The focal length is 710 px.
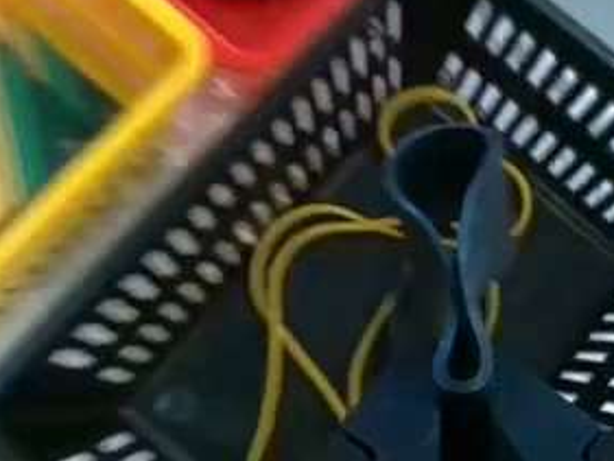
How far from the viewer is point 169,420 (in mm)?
194

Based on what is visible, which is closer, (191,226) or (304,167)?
(191,226)

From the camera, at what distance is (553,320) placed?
7.80 inches

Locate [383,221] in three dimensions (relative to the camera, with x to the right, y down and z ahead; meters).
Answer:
(0.022, -0.002, 0.203)

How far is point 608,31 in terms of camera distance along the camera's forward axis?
1293 millimetres

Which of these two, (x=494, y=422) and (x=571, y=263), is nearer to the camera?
(x=494, y=422)

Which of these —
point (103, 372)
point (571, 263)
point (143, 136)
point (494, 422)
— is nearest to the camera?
point (494, 422)

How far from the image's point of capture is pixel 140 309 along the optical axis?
0.176 m

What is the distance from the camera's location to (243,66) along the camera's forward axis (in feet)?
0.698

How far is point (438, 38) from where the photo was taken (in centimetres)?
19.3

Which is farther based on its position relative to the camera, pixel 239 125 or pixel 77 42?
pixel 77 42

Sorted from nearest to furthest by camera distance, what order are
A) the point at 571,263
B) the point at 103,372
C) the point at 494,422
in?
1. the point at 494,422
2. the point at 103,372
3. the point at 571,263

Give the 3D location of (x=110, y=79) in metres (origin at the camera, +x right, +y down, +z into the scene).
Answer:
(-0.049, -0.038, 0.190)

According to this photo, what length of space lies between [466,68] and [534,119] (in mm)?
24

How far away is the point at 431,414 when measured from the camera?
78 millimetres

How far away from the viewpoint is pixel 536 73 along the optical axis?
18.1 cm

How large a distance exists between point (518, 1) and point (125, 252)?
109 millimetres

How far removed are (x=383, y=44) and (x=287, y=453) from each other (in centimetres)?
11.0

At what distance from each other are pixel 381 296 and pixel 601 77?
0.269ft

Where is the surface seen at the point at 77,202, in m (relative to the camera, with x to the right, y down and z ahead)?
(-0.048, -0.006, 0.158)

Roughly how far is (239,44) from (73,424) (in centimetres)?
11.7

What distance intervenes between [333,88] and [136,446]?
106 mm

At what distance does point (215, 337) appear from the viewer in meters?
0.199
